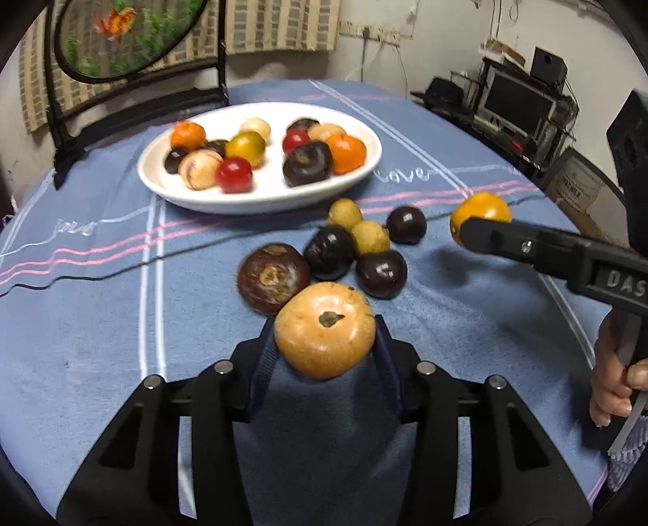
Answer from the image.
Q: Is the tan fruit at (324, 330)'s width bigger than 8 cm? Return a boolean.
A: false
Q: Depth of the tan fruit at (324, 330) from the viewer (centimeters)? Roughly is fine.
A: 10 cm
